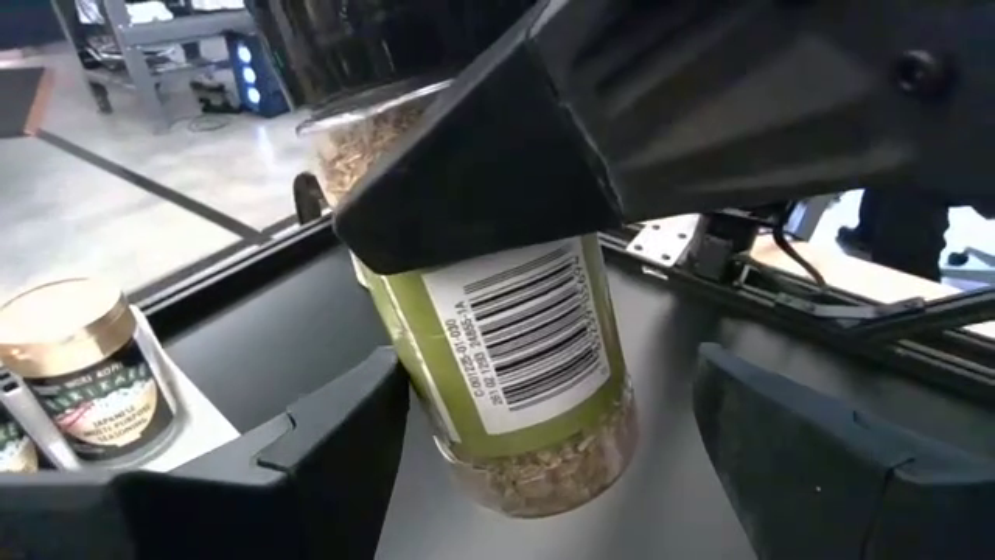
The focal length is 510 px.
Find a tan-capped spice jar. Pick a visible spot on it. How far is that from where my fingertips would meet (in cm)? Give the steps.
Where the fingertips would meet: pixel (549, 372), depth ≈ 11.0 cm
Tan-capped spice jar: pixel (70, 350), depth ≈ 25.0 cm
Ahead = object depth - fingertip depth = 25.0 - 11.0 = 14.0 cm
Right of the fingertips ≈ -22.7 cm
Down from the fingertips ≈ 1.4 cm
Distance = √(ahead² + right² + down²) = √(14.0² + (-22.7)² + 1.4²) = 26.7 cm
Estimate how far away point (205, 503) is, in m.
0.044
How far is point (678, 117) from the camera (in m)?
0.065
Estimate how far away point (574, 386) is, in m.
0.092
